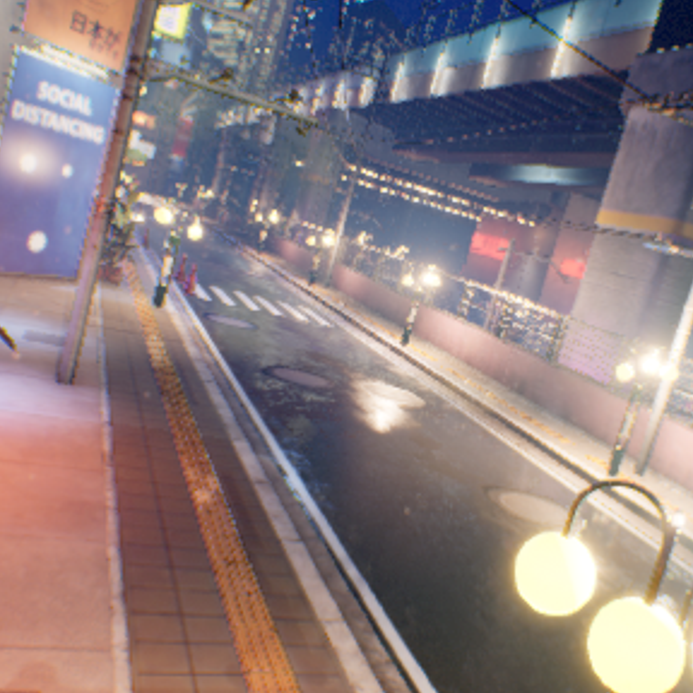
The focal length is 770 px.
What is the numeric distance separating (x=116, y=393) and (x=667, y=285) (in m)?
12.9

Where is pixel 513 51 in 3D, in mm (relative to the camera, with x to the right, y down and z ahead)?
(6266, -10829, 27603)

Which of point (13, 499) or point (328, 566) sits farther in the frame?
point (328, 566)

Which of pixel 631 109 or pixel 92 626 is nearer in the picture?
pixel 92 626

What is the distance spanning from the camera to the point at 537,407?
17.8 m

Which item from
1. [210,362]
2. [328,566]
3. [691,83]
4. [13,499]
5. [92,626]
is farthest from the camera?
[691,83]

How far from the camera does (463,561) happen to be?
837cm

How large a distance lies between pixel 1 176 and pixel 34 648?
42.1 feet

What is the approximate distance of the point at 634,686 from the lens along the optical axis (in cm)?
216

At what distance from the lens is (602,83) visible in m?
24.2

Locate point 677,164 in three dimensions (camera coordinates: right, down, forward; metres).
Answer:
(7.87, -4.29, 17.37)

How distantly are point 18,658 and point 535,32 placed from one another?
26.5 m

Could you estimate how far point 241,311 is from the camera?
22.0 m

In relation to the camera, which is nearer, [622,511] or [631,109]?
[622,511]

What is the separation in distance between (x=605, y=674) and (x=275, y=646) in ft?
12.3

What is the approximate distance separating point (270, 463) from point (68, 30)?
426 inches

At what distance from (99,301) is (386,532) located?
10197 millimetres

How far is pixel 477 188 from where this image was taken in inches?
1946

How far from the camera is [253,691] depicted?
4.99 meters

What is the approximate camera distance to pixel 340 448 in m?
11.4

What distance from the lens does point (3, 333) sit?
7207mm

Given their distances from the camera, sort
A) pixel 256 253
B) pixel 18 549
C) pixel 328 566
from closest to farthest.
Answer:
pixel 18 549
pixel 328 566
pixel 256 253

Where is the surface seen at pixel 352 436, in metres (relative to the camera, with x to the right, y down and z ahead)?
(0.17, 1.41, 12.19)
